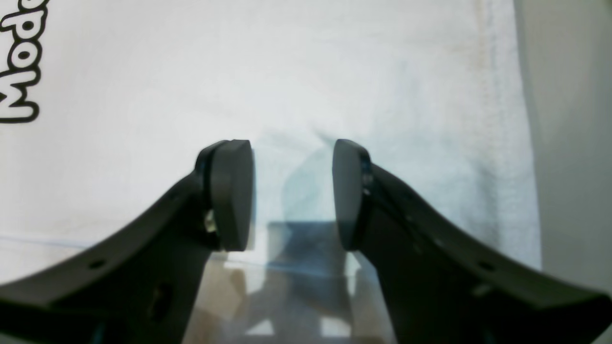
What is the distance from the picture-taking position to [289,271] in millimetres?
116

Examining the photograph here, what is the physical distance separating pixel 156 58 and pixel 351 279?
0.141 meters

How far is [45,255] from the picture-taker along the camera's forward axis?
0.123m

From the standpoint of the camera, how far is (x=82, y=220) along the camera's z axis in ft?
0.414

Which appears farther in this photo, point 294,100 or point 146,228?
point 294,100

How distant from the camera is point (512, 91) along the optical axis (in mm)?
114

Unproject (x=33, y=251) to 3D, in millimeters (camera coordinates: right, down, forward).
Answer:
(-131, 38, 124)

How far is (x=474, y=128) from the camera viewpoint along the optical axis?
0.374 ft

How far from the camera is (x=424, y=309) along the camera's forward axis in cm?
6.4

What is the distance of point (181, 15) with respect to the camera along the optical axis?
129 mm

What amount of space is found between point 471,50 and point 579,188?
74 millimetres

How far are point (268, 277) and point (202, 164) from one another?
0.204 feet

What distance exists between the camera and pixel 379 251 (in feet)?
0.263

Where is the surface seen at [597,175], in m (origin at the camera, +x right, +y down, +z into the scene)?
(0.123, 0.001, 0.108)

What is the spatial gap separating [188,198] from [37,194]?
0.108 m

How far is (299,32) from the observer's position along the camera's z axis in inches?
4.97

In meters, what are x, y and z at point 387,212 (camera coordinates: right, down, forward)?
(0.023, 0.011, 0.073)

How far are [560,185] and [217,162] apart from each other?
0.138m

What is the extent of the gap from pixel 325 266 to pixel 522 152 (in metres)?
0.098

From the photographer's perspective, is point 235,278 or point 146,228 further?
point 235,278

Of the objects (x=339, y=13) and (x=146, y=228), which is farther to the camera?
(x=339, y=13)
